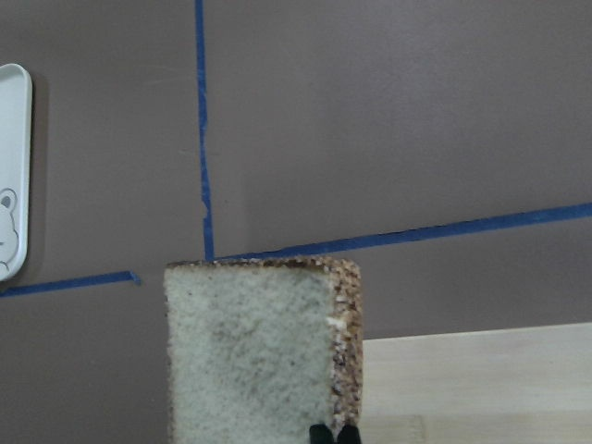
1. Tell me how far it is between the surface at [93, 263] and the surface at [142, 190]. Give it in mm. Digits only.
93
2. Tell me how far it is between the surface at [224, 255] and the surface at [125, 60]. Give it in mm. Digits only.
264
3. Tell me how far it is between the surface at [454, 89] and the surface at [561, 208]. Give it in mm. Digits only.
129
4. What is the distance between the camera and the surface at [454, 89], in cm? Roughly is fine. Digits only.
36
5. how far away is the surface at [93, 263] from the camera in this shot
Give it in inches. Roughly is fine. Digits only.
18
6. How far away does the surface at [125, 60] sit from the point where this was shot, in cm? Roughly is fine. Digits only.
49
